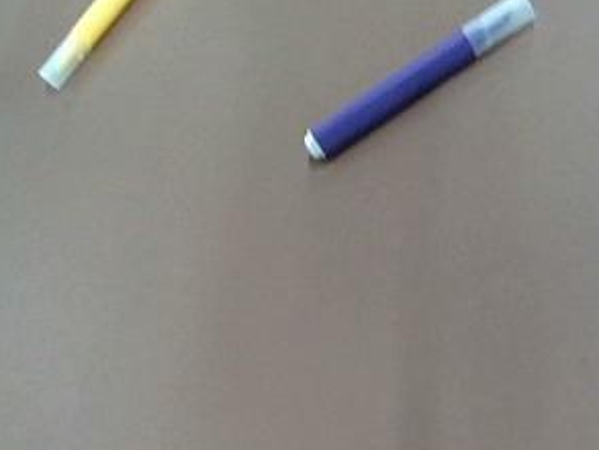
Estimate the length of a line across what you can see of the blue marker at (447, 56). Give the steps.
True span ≈ 13.3 cm
Edges: (308, 151), (529, 2)
Span in pixels = √((529 - 308)² + (151 - 2)²) = 267 px
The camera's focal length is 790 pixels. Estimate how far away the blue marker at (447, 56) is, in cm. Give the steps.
Distance from the camera = focal length × true span / span in pixels = 790 × 13.3 / 267 = 39.4 cm
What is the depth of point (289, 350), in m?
0.38
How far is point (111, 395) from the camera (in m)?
0.41
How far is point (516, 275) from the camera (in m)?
0.35
